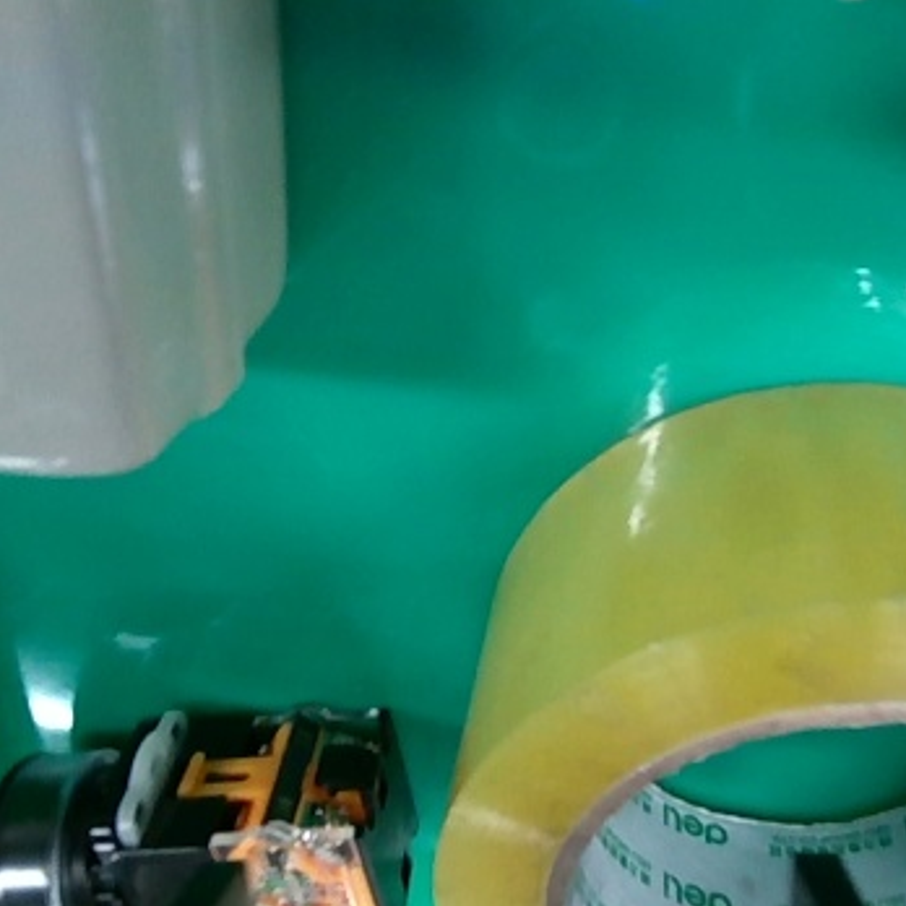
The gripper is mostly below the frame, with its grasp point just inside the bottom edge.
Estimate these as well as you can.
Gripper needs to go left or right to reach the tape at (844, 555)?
right

